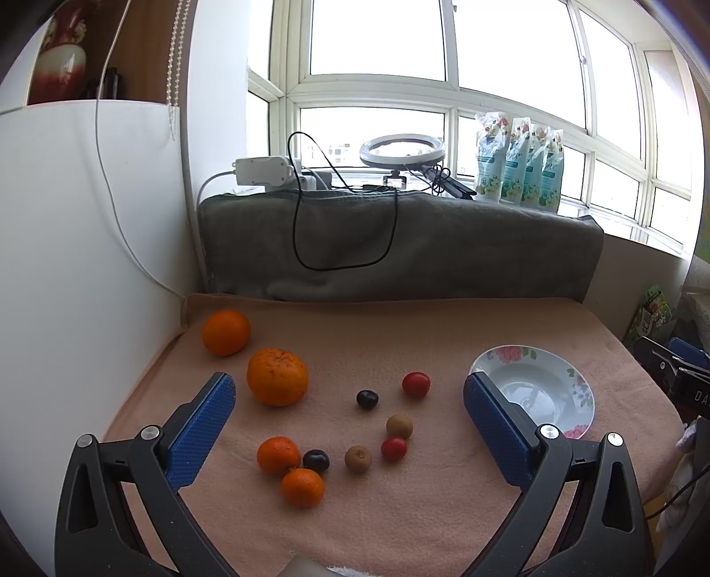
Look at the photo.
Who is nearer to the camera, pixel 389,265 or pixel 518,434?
pixel 518,434

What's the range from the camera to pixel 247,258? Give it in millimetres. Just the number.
454

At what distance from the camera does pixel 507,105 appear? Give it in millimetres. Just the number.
877

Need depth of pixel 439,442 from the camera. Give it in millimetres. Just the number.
246

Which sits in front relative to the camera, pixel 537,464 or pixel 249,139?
pixel 537,464

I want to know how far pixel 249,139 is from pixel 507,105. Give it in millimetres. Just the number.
1131

